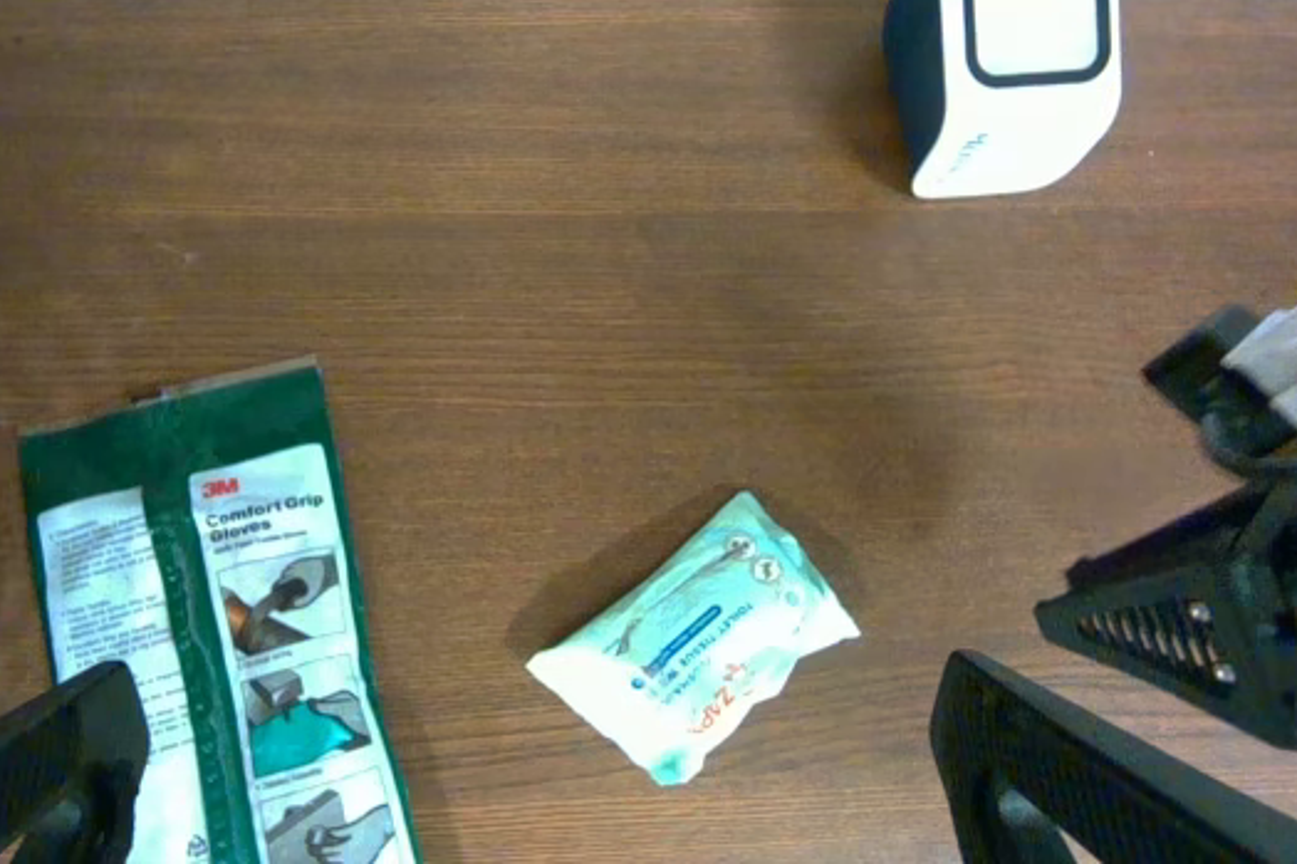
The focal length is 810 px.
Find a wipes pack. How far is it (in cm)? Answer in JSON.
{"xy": [686, 652], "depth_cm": 33.5}
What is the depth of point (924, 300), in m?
0.42
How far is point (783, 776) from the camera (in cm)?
35.4
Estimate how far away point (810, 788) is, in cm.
35.3
